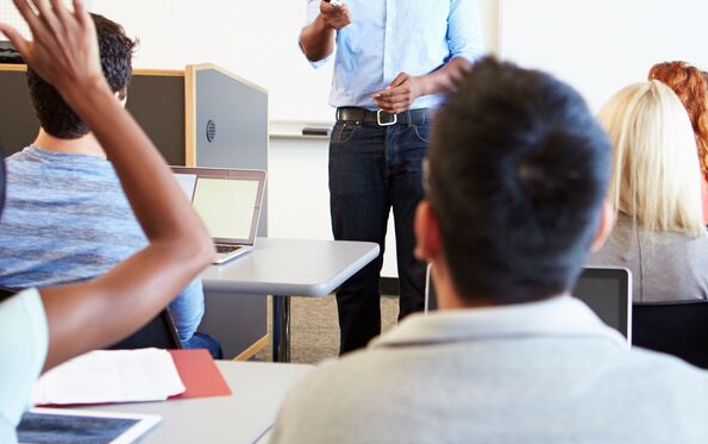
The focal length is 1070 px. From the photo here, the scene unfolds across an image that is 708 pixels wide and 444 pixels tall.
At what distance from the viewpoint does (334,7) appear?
10.0 feet

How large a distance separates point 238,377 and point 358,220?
1.64 metres

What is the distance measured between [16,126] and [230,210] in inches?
33.5

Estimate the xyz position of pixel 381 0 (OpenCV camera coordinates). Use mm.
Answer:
(94, -758, 3617)

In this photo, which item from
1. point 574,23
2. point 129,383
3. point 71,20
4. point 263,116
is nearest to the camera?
point 71,20

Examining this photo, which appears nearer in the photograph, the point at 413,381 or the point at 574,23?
the point at 413,381

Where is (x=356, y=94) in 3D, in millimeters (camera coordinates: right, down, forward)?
(9, -423, 3530)

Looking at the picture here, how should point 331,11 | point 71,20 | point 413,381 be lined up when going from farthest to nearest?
point 331,11 > point 71,20 > point 413,381

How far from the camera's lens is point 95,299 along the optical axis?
127cm

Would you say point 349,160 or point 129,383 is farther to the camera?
point 349,160

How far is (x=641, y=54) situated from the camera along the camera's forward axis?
16.0 feet

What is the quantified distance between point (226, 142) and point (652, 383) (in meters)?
2.81

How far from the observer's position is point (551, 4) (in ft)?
16.1

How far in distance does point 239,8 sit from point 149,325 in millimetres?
3503

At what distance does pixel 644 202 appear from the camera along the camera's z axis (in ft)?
6.92

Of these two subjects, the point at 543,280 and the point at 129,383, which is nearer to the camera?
the point at 543,280

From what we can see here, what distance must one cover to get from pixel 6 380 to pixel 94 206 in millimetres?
943

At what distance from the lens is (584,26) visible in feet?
16.1

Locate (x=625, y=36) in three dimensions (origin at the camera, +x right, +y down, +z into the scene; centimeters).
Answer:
(127, -87, 488)

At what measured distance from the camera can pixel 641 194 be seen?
2112mm

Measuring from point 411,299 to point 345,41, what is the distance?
3.02ft

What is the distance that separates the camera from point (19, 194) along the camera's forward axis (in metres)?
2.11

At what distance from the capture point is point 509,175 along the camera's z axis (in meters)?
0.92
